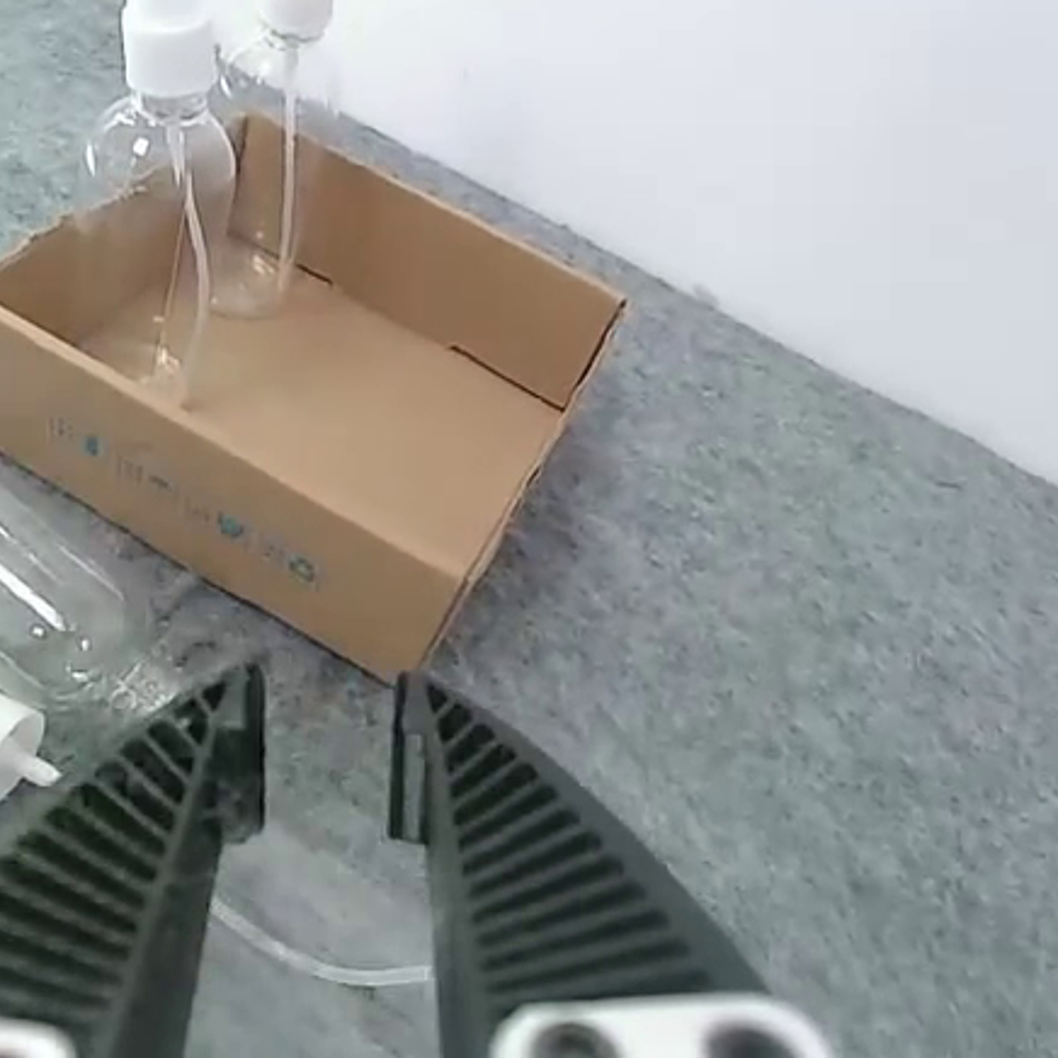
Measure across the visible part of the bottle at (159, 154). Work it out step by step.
Physical span ≈ 4.0 cm
Edge pixels: (88, 142), (233, 168)
Span in pixels = √((233 − 88)² + (168 − 142)²) = 147 px
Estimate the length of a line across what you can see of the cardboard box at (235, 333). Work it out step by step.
Physical span ≈ 17.4 cm
Edge pixels: (52, 229), (520, 497)
Span in pixels = √((520 − 52)² + (497 − 229)²) = 539 px
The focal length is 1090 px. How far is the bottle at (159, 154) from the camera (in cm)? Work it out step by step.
Depth = focal length × physical span ÷ span in pixels = 1090 × 4.0 ÷ 147 = 29.7 cm
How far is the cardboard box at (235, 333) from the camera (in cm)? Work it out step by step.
Depth = focal length × physical span ÷ span in pixels = 1090 × 17.4 ÷ 539 = 35.2 cm
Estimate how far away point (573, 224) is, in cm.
52.2
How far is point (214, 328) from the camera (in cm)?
39.6
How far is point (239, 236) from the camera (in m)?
0.430
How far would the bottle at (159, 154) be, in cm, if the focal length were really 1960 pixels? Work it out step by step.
Depth = focal length × physical span ÷ span in pixels = 1960 × 4.0 ÷ 147 = 53.3 cm
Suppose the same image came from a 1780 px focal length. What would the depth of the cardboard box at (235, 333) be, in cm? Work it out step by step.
Depth = focal length × physical span ÷ span in pixels = 1780 × 17.4 ÷ 539 = 57.5 cm
